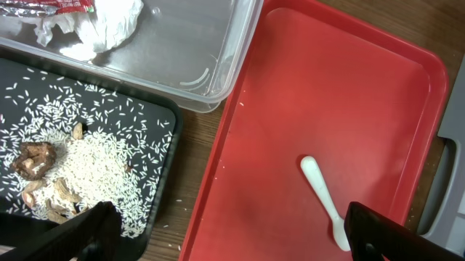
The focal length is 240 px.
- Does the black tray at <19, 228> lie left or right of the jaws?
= left
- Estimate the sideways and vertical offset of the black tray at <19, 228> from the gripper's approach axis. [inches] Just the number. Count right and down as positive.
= -9.2, 5.3
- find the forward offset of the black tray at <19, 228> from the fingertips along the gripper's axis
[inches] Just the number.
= 4.4
